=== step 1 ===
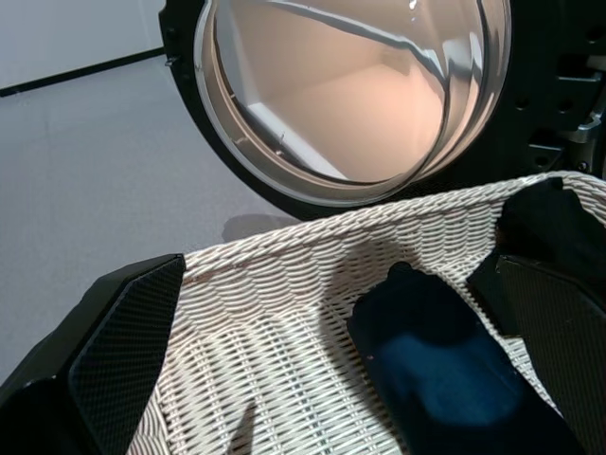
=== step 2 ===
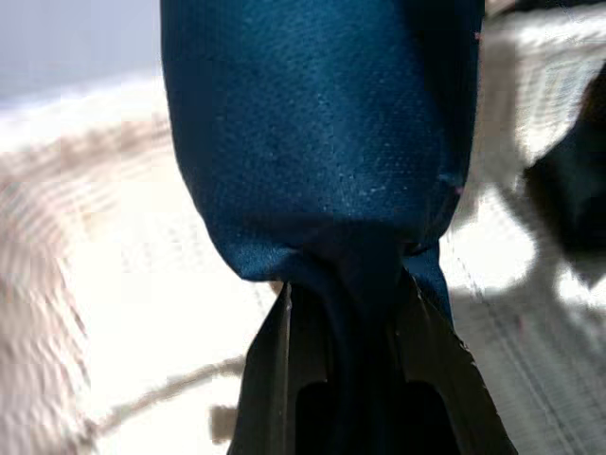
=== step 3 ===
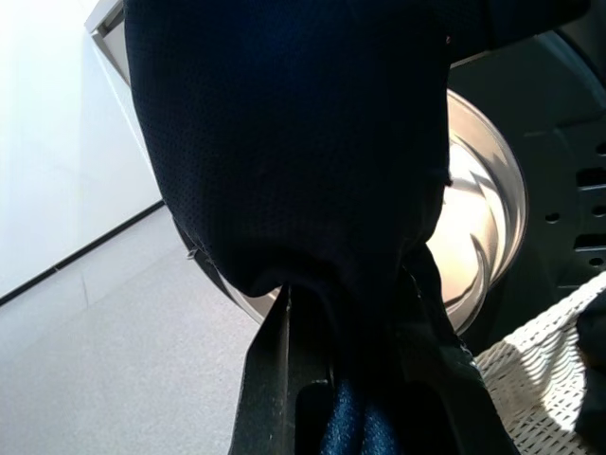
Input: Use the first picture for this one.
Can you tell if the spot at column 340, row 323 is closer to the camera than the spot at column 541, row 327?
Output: No
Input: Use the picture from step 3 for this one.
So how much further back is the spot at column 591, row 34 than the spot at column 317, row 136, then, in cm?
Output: 14.0
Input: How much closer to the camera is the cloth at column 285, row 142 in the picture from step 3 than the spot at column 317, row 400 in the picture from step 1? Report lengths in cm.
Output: 16.3
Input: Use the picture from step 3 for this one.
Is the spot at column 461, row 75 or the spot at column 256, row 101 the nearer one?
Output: spot at column 256, row 101
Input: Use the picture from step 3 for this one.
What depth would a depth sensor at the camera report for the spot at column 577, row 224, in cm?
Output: 28.6
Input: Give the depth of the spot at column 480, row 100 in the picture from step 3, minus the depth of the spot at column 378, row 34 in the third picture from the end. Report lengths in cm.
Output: -4.8
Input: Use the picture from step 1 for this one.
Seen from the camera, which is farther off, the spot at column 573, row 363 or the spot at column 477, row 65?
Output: spot at column 477, row 65
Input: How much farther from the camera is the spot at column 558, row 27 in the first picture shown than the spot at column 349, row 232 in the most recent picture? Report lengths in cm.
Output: 17.9
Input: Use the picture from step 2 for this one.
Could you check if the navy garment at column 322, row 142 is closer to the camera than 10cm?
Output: Yes
